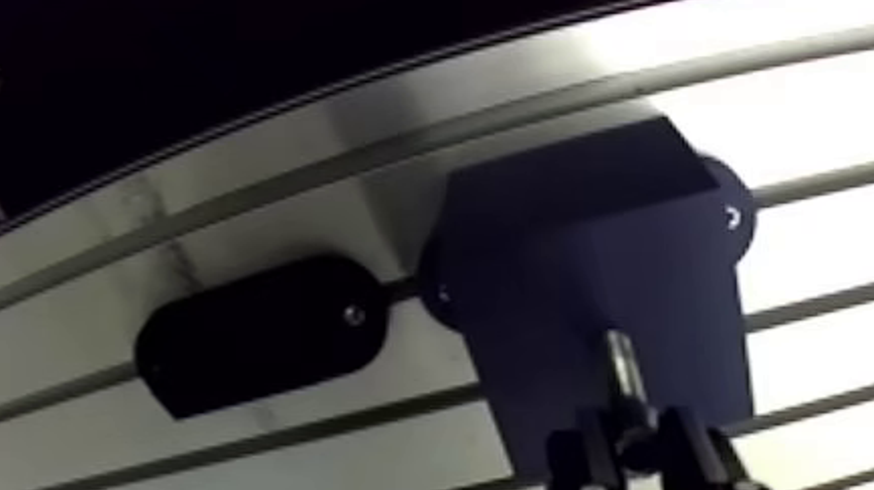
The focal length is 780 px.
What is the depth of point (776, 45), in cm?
23.1
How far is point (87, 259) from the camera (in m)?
0.269
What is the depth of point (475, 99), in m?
0.237
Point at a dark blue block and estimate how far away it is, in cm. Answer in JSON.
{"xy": [556, 238], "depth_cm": 19.0}
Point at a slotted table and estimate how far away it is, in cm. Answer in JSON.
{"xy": [856, 156], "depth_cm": 24.6}
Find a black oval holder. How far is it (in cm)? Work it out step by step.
Pixel: (253, 335)
Endpoints: (245, 279), (282, 390)
Apparent size = √((282 - 245)² + (390 - 279)²) = 117 px
Real size ≈ 4.4 cm
Depth = focal length × real size / apparent size = 780 × 4.4 / 117 = 29.3 cm
